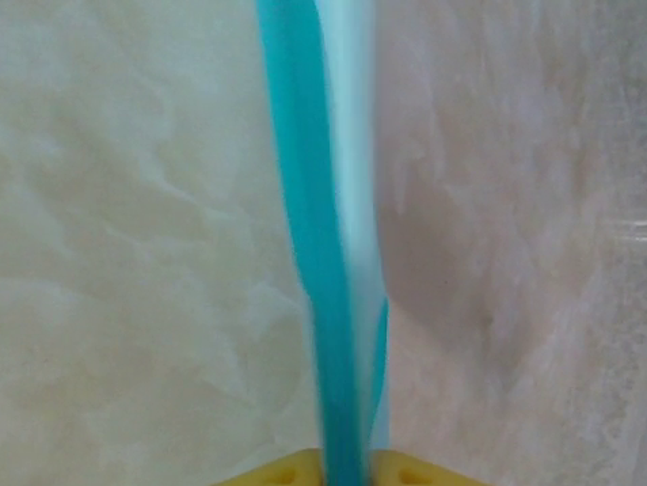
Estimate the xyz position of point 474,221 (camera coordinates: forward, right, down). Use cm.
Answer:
(21.2, 6.0, -0.8)

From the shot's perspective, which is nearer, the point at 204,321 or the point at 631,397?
the point at 204,321

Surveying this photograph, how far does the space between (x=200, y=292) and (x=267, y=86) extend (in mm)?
52

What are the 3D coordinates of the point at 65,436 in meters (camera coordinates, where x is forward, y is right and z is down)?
(0.100, -0.049, 0.037)

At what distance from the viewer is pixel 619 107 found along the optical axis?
348 mm

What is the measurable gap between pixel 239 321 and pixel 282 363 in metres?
0.020

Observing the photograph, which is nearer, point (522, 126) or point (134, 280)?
point (134, 280)

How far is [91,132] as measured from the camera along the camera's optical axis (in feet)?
0.334

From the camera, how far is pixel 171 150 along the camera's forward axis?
114 mm

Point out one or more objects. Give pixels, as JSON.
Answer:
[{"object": "folded turquoise paper", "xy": [312, 215]}]

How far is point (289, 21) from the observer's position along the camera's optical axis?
13.6 cm

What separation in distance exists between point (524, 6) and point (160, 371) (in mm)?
214

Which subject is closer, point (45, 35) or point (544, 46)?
point (45, 35)

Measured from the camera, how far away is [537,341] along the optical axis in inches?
10.69

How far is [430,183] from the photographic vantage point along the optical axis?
0.187 meters

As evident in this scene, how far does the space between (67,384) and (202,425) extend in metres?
0.034

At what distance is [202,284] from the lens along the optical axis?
12.1 cm

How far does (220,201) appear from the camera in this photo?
123mm
